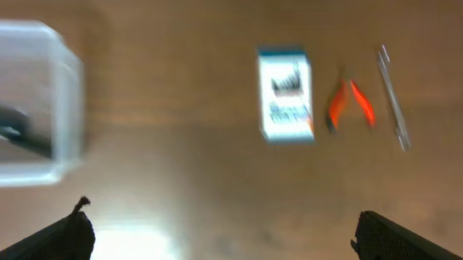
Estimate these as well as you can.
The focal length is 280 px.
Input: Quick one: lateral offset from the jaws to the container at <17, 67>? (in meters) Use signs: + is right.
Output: -0.303
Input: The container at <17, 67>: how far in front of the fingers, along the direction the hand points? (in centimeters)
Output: 33.2
